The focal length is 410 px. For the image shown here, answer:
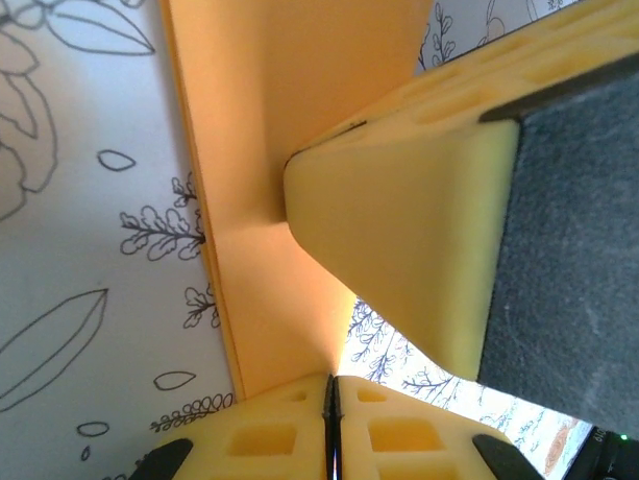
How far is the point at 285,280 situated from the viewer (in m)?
0.077

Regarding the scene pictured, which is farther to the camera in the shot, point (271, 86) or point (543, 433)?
point (543, 433)

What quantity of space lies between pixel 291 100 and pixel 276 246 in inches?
1.01

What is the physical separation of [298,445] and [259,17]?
0.066 m

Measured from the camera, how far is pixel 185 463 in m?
0.057

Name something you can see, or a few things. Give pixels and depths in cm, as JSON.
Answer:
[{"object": "paper", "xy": [269, 150], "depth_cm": 6.9}]

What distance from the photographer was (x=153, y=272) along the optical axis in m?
0.062

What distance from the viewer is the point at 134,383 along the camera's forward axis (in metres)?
0.064

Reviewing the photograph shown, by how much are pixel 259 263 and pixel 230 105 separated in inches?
1.06

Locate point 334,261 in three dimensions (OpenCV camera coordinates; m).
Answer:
(0.002, 0.003, 0.066)

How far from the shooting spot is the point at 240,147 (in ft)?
0.214

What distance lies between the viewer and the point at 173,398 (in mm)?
69

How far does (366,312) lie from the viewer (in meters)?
0.099

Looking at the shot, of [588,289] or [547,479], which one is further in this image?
[547,479]

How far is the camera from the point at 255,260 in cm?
7.2

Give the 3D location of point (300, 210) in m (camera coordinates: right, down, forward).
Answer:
(-0.003, -0.005, 0.068)

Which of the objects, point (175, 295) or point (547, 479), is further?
point (547, 479)

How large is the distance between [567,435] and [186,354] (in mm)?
308
